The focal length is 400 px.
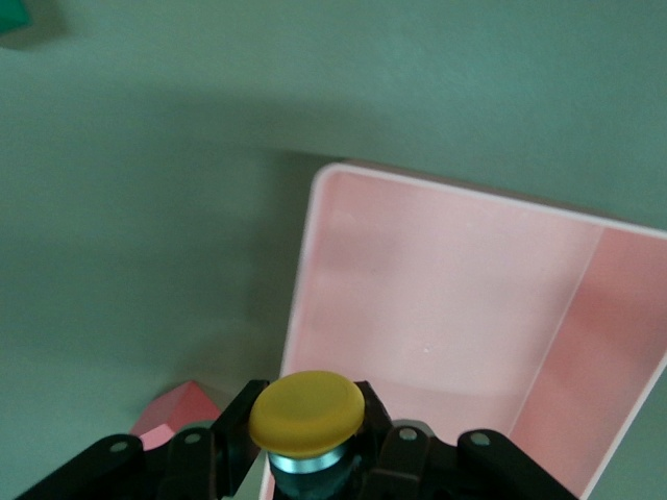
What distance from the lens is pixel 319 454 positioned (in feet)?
0.374

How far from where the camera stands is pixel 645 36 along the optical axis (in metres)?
0.275

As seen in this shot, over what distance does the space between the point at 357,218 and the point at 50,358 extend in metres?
0.349

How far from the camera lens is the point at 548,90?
290mm

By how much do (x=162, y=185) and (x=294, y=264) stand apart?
0.129 m

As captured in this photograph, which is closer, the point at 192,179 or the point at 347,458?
the point at 347,458

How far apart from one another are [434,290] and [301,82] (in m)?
0.200

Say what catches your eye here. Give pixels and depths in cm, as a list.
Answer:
- button (307, 420): 12.3 cm

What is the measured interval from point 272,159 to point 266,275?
10.2cm

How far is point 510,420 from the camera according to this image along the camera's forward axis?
0.394 metres

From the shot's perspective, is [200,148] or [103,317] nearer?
[200,148]

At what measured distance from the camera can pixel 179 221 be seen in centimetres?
34.7

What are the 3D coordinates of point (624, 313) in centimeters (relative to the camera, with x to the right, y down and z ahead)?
(20.7, 4.4, 28.6)

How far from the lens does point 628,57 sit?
0.280m

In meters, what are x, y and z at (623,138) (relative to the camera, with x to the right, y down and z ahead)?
(0.215, -0.085, 0.298)

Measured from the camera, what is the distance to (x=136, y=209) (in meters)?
0.346

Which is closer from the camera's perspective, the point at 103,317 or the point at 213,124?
the point at 213,124

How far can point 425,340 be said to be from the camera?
0.368m
